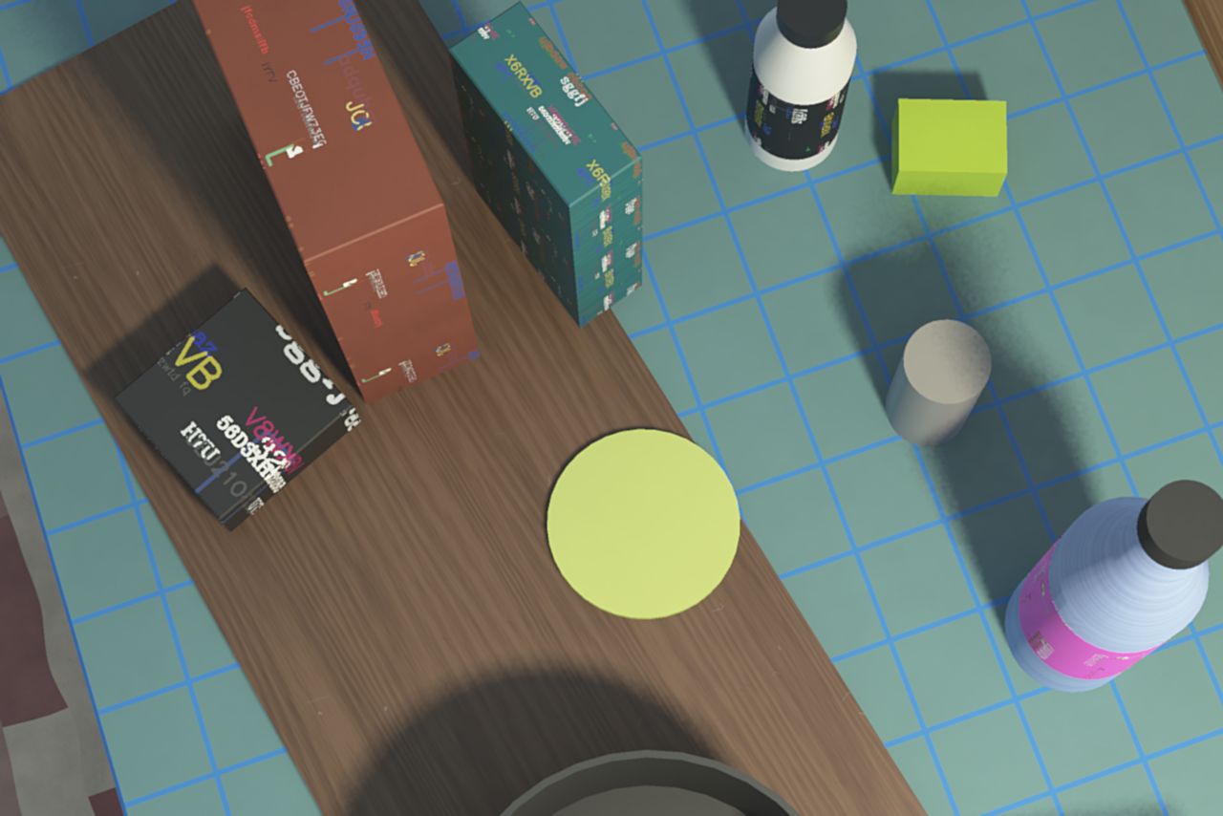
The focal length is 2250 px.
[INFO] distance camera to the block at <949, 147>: 42 inches
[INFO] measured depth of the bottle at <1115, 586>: 34 inches
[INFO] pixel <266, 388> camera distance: 41 inches
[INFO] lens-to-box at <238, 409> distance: 41 inches
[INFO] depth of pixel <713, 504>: 41 inches
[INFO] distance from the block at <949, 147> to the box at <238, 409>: 14 inches
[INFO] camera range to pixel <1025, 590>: 39 inches
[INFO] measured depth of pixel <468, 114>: 39 inches
